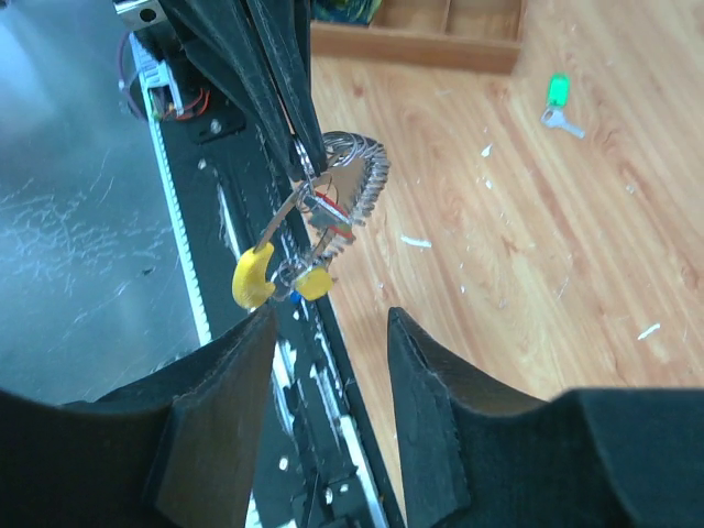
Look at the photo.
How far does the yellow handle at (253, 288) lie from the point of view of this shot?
about 196 millimetres
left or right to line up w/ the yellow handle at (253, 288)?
left
